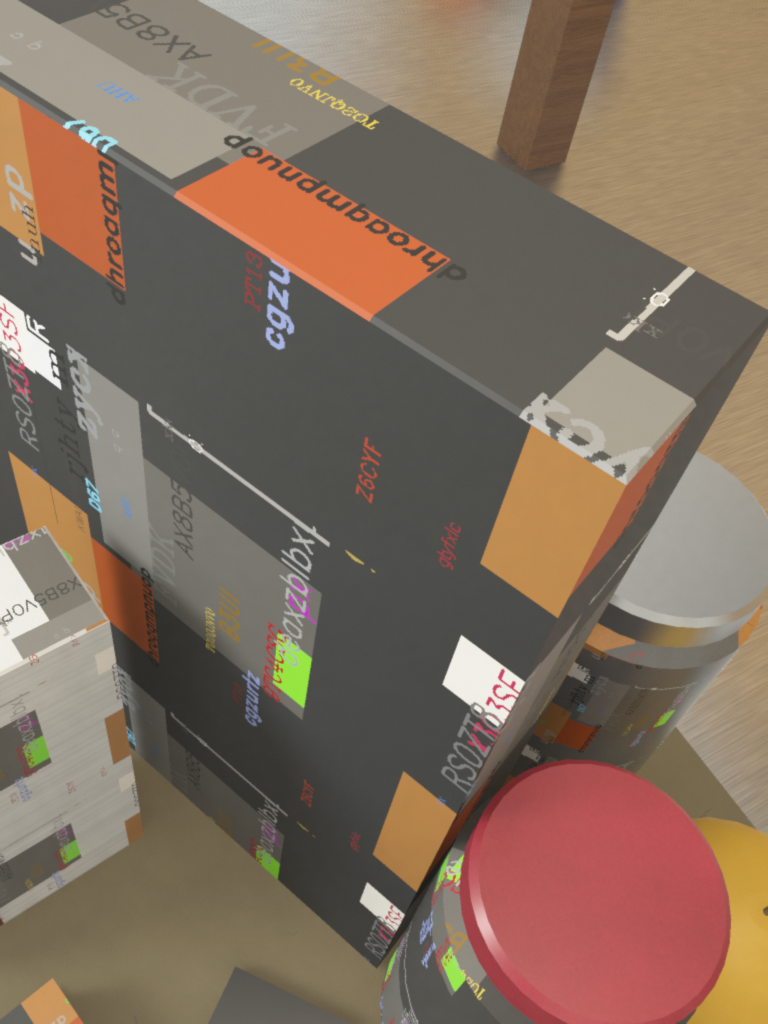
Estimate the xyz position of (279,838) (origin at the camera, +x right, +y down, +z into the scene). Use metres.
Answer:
(-0.036, 0.112, 0.330)

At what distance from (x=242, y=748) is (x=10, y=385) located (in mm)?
130

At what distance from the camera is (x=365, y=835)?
0.910ft

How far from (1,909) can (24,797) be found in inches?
2.89

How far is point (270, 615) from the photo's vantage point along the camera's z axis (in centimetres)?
23.4

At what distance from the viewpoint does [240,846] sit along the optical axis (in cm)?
36.7

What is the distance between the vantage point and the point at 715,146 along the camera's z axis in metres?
2.032

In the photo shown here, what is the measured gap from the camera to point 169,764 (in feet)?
1.193

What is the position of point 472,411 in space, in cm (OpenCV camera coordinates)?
(1.4, -1.5, 14.7)

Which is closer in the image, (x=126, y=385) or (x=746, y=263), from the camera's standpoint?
(x=126, y=385)

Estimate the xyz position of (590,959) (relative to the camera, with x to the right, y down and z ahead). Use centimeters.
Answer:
(4.7, 10.2, 21.9)

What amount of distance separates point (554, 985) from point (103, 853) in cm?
19.7

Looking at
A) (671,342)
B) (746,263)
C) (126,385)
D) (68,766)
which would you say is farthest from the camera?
(746,263)

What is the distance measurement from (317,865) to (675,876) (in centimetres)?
13.1

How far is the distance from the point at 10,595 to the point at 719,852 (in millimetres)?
235

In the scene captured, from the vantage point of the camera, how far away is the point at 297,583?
0.706ft

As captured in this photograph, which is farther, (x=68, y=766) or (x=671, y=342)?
(x=68, y=766)

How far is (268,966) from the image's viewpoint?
34.2 cm

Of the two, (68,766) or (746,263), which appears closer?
(68,766)

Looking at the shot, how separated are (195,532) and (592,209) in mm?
1742

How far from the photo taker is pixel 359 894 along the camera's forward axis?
311 millimetres

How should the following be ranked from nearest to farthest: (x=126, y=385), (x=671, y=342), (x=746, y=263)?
(x=671, y=342)
(x=126, y=385)
(x=746, y=263)

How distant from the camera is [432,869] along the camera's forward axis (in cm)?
27.8
